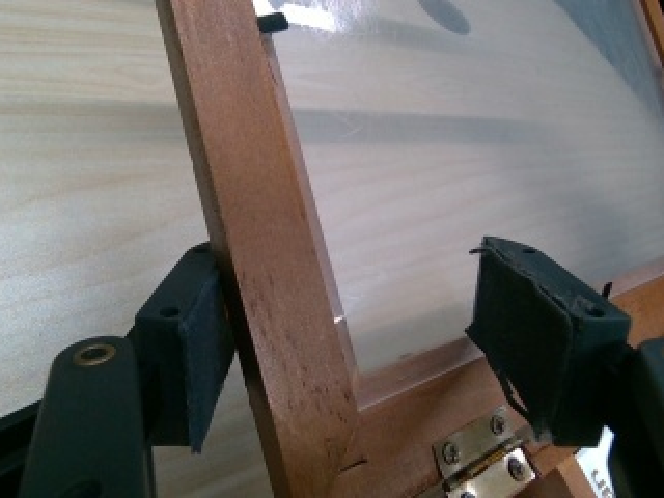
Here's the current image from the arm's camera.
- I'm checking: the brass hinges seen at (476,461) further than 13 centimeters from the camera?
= Nope.
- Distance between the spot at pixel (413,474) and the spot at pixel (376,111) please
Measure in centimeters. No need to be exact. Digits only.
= 19
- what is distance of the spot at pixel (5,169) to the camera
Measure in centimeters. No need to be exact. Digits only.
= 13
